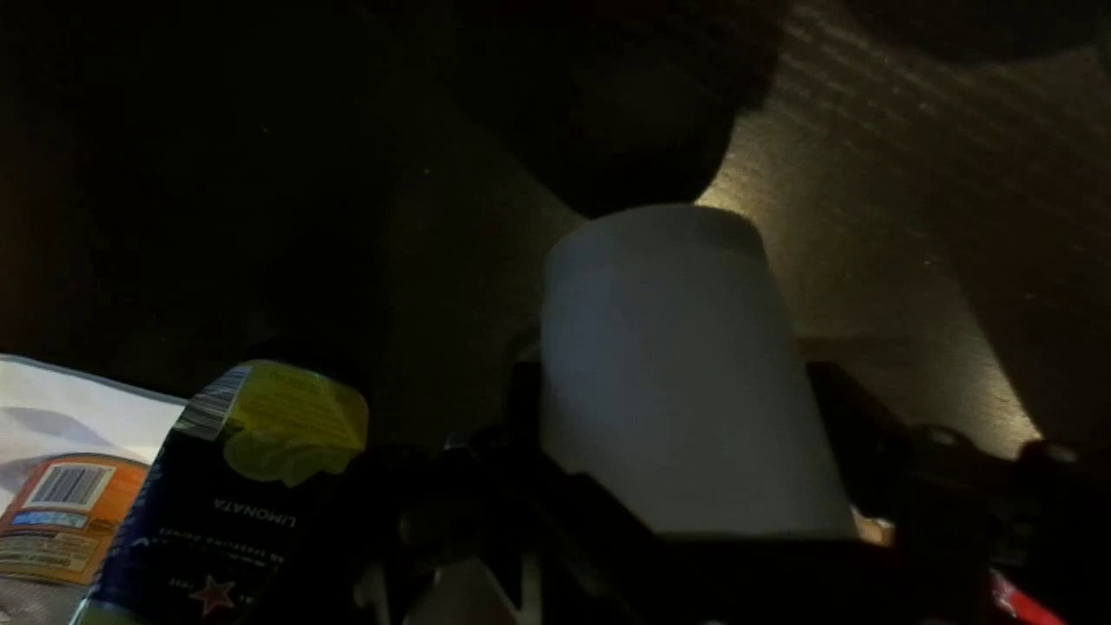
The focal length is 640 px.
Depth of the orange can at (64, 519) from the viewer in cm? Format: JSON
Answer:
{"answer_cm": 28.5}
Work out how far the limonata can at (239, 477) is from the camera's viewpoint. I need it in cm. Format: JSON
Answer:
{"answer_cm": 22.2}
